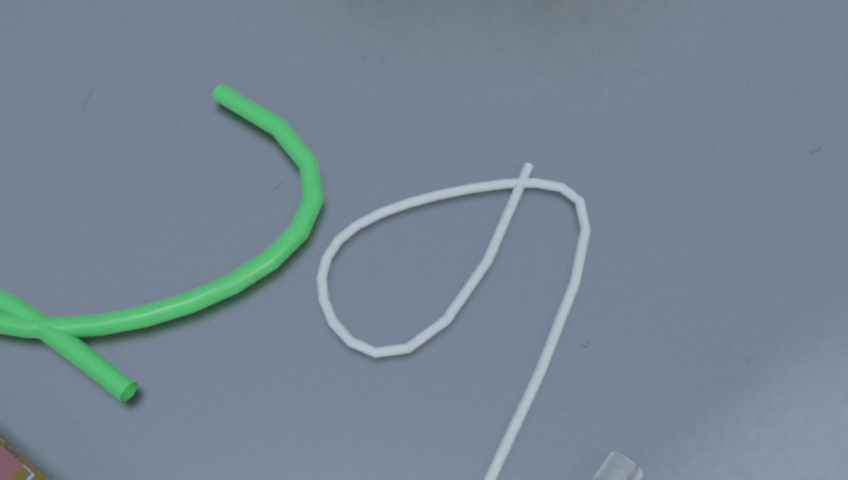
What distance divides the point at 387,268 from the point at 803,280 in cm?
13.2

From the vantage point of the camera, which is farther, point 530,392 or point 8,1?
point 8,1

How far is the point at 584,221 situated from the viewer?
0.304 m

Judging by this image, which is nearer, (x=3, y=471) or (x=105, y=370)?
(x=3, y=471)

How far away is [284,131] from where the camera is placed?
0.320m

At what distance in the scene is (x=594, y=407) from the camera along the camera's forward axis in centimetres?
27.6

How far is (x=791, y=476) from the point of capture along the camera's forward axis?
265mm

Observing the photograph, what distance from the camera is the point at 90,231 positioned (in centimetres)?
30.9

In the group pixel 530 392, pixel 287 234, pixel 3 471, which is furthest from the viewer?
pixel 287 234

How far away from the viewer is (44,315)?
0.289 m

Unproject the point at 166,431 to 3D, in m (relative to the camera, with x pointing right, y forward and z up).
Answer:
(-0.076, 0.275, -0.056)

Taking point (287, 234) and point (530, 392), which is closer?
point (530, 392)

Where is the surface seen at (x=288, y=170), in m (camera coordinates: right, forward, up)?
(-0.046, 0.320, 0.024)

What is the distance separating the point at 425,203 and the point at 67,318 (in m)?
0.118

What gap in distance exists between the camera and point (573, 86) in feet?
1.101

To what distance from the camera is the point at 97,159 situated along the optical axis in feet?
1.062

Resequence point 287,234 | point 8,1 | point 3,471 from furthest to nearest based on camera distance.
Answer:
point 8,1 → point 287,234 → point 3,471

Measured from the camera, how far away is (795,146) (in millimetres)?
321

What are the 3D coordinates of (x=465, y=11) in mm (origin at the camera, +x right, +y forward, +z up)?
(16, 354, 87)

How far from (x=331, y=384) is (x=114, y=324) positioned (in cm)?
6.9

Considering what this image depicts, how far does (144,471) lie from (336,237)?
0.092 meters

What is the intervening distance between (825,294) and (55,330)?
9.40 inches

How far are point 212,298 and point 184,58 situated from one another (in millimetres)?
104
